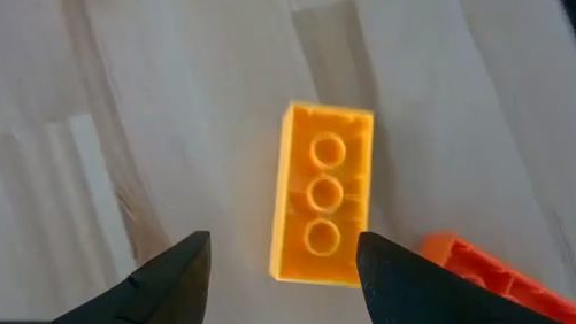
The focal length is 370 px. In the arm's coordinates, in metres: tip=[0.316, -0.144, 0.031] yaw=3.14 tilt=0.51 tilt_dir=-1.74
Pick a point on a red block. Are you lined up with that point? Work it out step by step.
Red block: at (446, 249)
Where the gripper would land: (280, 250)
Gap right in the picture ≈ 0.063 m
Gap up in the picture ≈ -0.001 m
Picture right, in the arm's axes = (cos(yaw), sin(yaw)) = (cos(3.14), sin(3.14)) = (-1.000, 0.002)
Picture up, in the arm's axes = (-sin(yaw), cos(yaw)) = (-0.002, -1.000)
Move = gap right * picture right + gap up * picture up = 0.063 * (-1.000, 0.002) + (-0.001) * (-0.002, -1.000) = (-0.063, 0.001) m
New position = tip + move = (0.316, -0.144) + (-0.063, 0.001) = (0.253, -0.143) m
Length of the move = sqrt((-0.063)^2 + 0.001^2) = 0.063 m
Lined up (within 0.02 m)? 0.063 >= 0.02, so no
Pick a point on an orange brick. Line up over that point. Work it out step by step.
Orange brick: at (321, 209)
Where the gripper would land: (280, 250)
Gap right in the picture ≈ 0.014 m
Gap up in the picture ≈ 0.014 m
Picture right, in the arm's axes = (cos(yaw), sin(yaw)) = (cos(3.14), sin(3.14)) = (-1.000, 0.002)
Picture up, in the arm's axes = (-sin(yaw), cos(yaw)) = (-0.002, -1.000)
Move = gap right * picture right + gap up * picture up = 0.014 * (-1.000, 0.002) + 0.014 * (-0.002, -1.000) = (-0.014, -0.014) m
New position = tip + move = (0.316, -0.144) + (-0.014, -0.014) = (0.302, -0.158) m
Length of the move = sqrt((-0.014)^2 + (-0.014)^2) = 0.01980 m
Lined up before moving (within 0.02 m)? 0.01980 < 0.02, so yes
